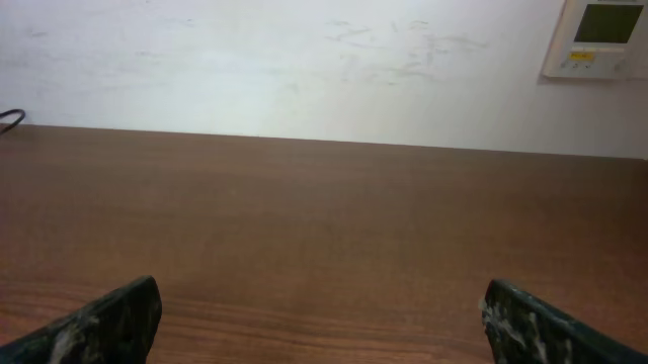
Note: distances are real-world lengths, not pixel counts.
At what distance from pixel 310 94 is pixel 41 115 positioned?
1.786 ft

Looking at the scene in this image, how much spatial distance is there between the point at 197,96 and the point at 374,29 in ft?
1.103

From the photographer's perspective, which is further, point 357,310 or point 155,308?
point 357,310

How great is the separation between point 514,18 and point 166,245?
592 millimetres

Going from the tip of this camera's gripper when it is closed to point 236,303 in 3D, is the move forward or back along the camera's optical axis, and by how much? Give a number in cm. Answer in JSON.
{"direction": "forward", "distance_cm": 20.6}

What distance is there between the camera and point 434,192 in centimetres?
47.9

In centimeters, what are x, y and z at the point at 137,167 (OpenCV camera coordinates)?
(-29.5, -2.1, 52.5)

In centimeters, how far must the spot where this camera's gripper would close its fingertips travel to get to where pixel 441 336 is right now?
23.1

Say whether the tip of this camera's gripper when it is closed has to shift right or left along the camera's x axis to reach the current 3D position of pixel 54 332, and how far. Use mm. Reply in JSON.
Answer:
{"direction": "left", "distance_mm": 50}

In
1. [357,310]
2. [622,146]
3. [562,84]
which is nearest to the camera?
[357,310]

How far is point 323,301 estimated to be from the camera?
30.6 centimetres

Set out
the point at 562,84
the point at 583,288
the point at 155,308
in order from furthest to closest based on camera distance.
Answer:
1. the point at 562,84
2. the point at 583,288
3. the point at 155,308

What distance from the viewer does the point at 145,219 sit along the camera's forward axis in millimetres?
407

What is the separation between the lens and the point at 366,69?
562mm

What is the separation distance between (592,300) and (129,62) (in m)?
0.742

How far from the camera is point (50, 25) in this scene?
564 mm

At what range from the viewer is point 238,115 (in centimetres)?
62.1

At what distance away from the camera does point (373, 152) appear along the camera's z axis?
59.7 cm

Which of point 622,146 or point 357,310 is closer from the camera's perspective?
point 357,310

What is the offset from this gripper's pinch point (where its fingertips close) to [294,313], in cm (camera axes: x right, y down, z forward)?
(-2.4, 8.5, 19.9)

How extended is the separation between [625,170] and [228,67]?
70.9 cm

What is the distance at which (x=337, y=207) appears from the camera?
1.441 feet

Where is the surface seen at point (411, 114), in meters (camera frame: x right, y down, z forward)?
(0.164, -0.120, 0.595)

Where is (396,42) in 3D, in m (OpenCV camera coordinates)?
(0.124, -0.227, 0.539)

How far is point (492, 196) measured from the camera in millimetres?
475

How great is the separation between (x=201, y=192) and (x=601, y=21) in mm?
645

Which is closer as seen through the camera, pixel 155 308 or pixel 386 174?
pixel 155 308
